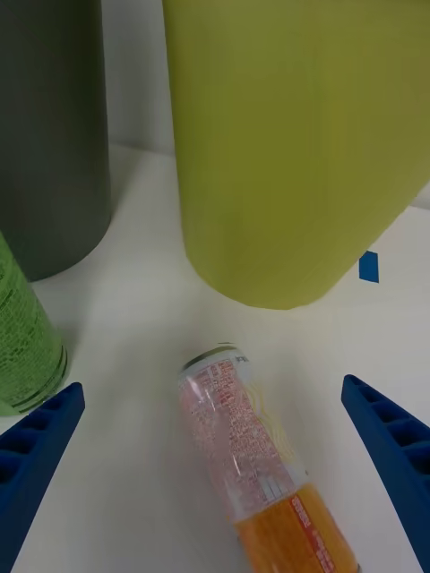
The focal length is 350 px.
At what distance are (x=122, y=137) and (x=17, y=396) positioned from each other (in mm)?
296

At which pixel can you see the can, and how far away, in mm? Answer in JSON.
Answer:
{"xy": [255, 448], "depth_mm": 184}

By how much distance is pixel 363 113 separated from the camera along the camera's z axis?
14.2cm

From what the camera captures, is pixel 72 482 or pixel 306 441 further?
pixel 306 441

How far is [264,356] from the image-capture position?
27.2 cm

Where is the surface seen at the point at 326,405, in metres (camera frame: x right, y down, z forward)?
(0.082, 0.086, 0.256)

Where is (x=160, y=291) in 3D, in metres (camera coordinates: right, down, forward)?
(-0.044, 0.003, 0.295)

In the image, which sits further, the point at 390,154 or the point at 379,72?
the point at 390,154

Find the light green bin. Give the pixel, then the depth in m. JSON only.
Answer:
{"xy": [296, 144], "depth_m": 0.160}

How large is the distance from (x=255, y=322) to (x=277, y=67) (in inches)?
7.54

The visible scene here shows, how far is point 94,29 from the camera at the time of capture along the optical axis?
19.7cm

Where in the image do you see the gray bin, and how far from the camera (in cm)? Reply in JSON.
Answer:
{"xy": [49, 135], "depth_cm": 19.9}

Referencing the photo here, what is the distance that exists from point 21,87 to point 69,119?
0.124ft

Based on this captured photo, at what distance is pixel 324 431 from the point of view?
24.5cm

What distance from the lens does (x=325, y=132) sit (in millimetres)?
151

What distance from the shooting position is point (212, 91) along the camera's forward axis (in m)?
0.160

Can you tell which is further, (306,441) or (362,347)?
(362,347)

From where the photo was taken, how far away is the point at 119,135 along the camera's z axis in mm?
387

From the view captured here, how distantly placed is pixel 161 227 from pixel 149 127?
12.0 cm

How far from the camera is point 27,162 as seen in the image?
198 mm
